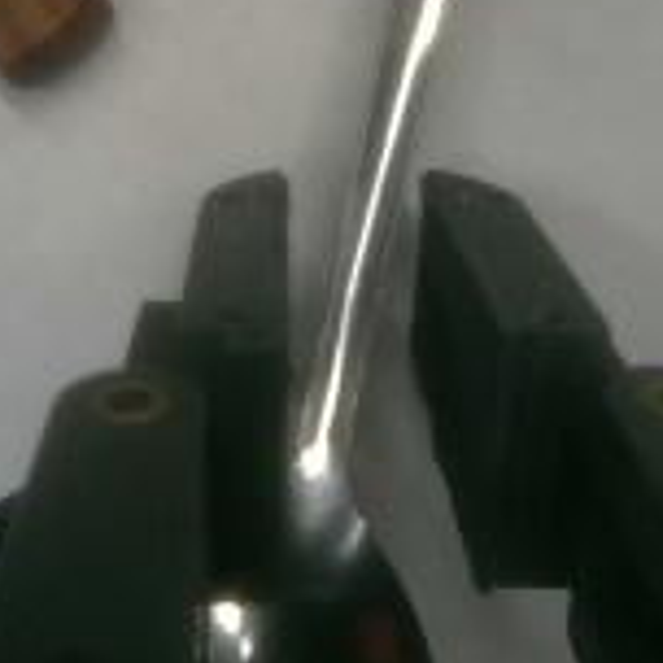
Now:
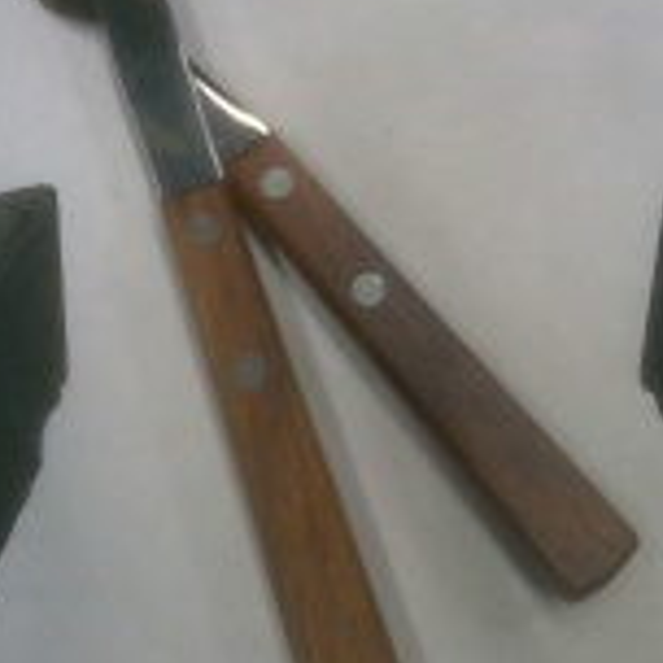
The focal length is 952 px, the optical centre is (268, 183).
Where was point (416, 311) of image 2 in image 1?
out of view
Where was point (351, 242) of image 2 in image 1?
out of view
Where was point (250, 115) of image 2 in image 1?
out of view
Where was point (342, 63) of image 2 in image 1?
out of view
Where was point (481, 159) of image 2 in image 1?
out of view
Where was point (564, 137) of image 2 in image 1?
out of view
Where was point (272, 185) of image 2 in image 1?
out of view
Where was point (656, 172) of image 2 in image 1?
out of view
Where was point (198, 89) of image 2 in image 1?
out of view
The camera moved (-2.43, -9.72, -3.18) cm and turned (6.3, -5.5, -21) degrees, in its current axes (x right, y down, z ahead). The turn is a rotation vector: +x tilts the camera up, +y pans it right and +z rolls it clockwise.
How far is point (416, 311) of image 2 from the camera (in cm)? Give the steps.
Same point in image 1: out of view, so can't triangulate
Estimated depth ≈ 17.0 cm
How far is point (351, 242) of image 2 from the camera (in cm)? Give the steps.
Same point in image 1: out of view, so can't triangulate
Estimated depth ≈ 17.5 cm
